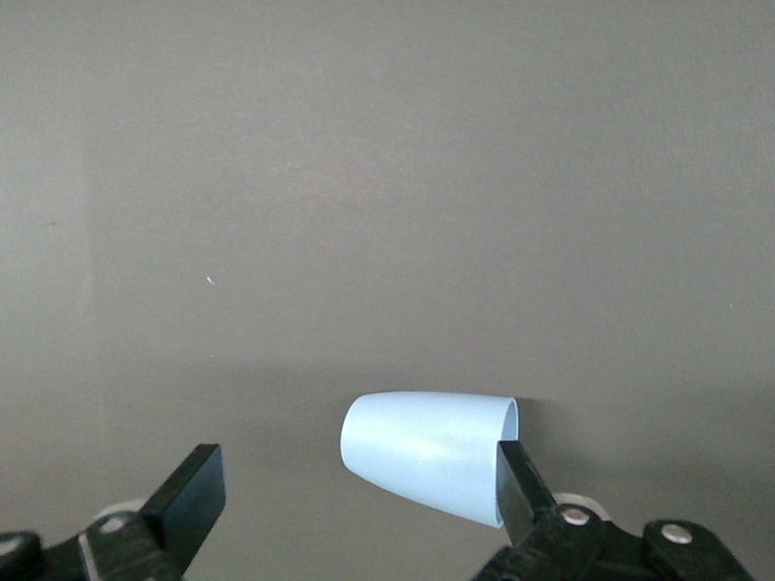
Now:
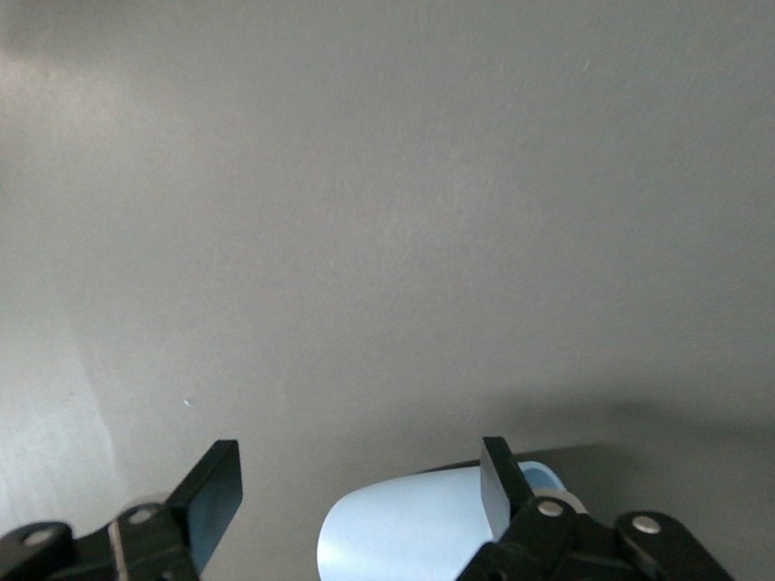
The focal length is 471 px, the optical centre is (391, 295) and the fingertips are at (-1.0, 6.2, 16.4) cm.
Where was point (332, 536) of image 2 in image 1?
[355, 425]
